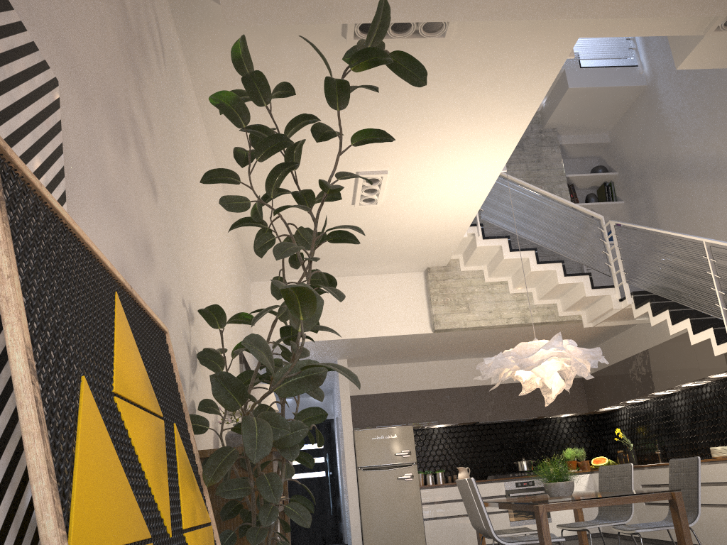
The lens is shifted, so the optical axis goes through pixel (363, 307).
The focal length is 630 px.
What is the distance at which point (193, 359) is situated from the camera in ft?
11.5

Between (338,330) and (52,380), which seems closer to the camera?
(52,380)

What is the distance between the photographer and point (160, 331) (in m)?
2.42

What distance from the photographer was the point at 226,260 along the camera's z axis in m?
5.45

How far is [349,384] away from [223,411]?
5338 millimetres

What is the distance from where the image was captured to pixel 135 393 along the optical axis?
1700 mm

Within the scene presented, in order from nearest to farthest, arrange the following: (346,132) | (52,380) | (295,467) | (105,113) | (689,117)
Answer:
(52,380) → (105,113) → (346,132) → (689,117) → (295,467)

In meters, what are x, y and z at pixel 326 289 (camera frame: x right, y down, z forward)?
(-0.14, -0.07, 2.42)

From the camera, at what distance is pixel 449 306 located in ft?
25.8

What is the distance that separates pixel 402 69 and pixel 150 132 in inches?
45.4

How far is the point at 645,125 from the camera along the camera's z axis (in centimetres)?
804

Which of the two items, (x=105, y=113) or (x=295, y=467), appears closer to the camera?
(x=105, y=113)

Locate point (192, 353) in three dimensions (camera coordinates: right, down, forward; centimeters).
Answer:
(-95, 26, 347)

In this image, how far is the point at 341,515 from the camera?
11.3 meters

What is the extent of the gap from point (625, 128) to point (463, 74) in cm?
518

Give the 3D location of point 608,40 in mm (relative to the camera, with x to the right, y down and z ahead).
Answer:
(3125, -3404, 8032)

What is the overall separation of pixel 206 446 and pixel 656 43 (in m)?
7.24

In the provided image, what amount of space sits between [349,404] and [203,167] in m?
5.14

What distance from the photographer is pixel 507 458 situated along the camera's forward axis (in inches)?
371

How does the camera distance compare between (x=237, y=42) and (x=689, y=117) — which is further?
(x=689, y=117)

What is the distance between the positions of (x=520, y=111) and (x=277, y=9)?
216cm

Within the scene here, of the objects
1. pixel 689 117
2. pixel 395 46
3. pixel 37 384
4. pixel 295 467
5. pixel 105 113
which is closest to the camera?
pixel 37 384

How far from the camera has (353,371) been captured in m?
9.64
